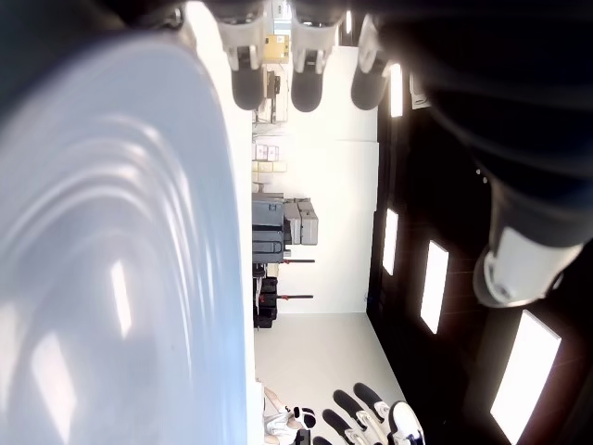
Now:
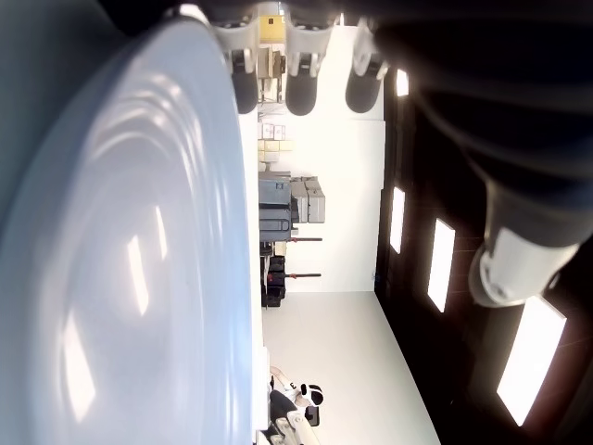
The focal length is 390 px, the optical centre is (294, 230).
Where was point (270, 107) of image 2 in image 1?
[263, 127]
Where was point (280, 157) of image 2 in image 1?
[273, 178]
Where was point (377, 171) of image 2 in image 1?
[370, 193]
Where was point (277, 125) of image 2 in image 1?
[270, 146]
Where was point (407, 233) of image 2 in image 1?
[400, 254]
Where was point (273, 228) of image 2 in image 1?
[266, 250]
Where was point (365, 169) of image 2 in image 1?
[358, 190]
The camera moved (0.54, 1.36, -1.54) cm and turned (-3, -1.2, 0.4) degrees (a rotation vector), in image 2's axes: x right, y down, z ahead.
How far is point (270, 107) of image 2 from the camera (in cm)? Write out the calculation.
Match in image 1: (263, 127)
Lens distortion: small
With the camera's turn undone = (263, 127) rotated by (3, 1.2, -0.4) degrees = (270, 105)
Parallax in y = 105 − 107 = -2 px, too small to triangulate
Estimated depth ≈ 389.3 cm
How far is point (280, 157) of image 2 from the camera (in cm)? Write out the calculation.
Match in image 1: (273, 178)
Lens distortion: small
With the camera's turn undone = (273, 178) rotated by (3, 1.2, -0.4) degrees = (281, 157)
Parallax in x = 281 − 280 = 1 px, too small to triangulate
Estimated depth ≈ 410.1 cm
